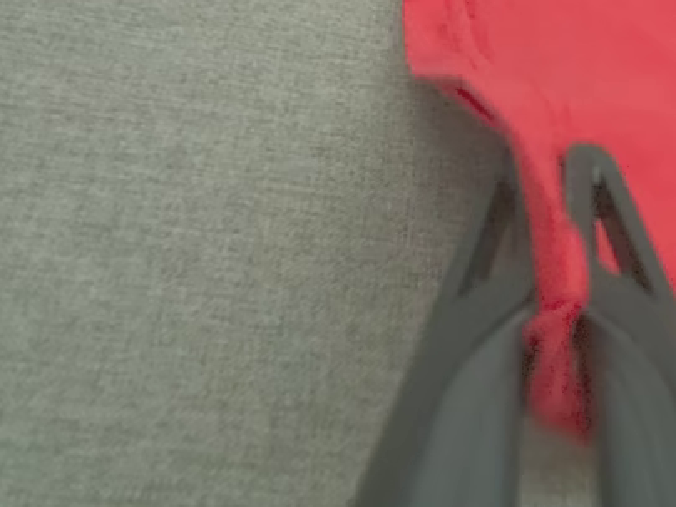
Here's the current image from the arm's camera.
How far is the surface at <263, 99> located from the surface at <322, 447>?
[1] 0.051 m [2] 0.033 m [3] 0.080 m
3
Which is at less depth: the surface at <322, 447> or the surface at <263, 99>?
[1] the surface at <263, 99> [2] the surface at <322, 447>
2
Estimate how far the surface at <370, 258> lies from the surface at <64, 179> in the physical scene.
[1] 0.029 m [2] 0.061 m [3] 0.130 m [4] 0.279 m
2
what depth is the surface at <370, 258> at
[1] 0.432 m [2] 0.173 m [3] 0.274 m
2
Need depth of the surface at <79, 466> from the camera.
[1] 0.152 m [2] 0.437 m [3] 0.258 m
1
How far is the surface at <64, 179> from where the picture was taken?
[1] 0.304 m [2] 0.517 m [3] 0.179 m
3
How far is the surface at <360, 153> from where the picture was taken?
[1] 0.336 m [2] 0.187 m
2
